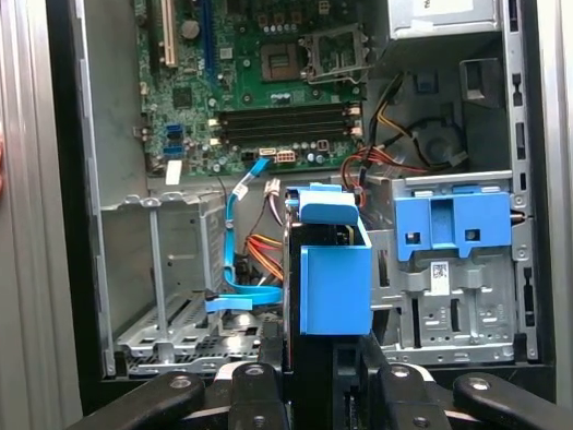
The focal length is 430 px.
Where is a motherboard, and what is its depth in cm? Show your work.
Position in the image: (251, 40)
Endpoints: (140, 66), (364, 55)
Size in the image = √((364 - 140)² + (66 - 55)²) = 224 px
Physical size ≈ 24.4 cm
Distance from the camera = focal length · physical size / size in the image = 430 · 24.4 / 224 = 46.8 cm
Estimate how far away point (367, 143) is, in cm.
46.9
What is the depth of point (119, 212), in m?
0.349
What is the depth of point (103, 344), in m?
0.333
